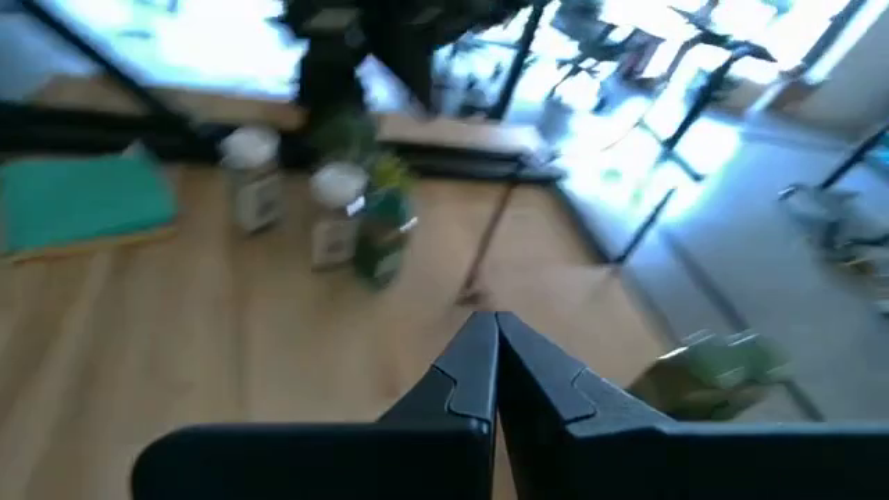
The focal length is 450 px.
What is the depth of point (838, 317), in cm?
217.0
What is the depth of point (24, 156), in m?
0.486
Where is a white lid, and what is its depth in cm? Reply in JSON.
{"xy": [338, 182], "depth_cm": 43.3}
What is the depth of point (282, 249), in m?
0.497
